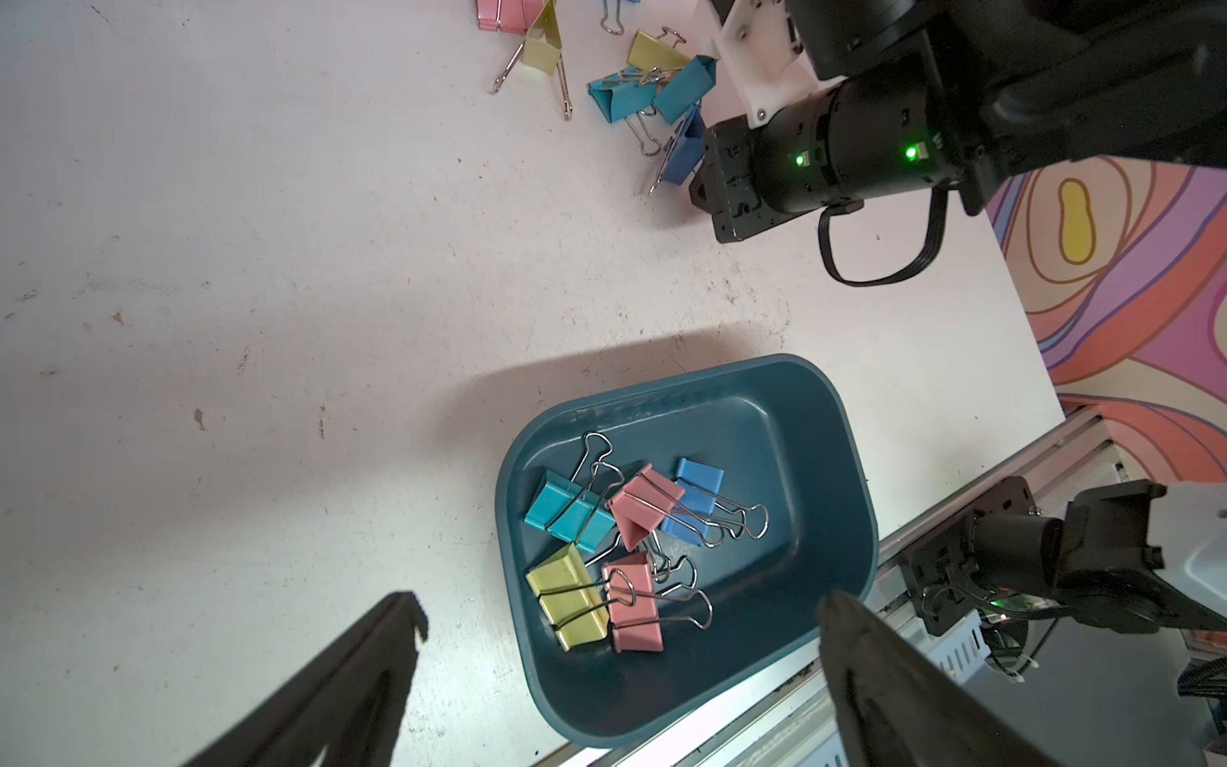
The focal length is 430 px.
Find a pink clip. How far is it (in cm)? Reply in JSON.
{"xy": [641, 637], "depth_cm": 27.6}
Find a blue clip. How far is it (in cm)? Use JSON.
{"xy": [692, 81], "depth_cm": 33.9}
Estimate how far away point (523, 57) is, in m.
0.335
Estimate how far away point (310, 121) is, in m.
0.275
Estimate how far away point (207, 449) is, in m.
0.227
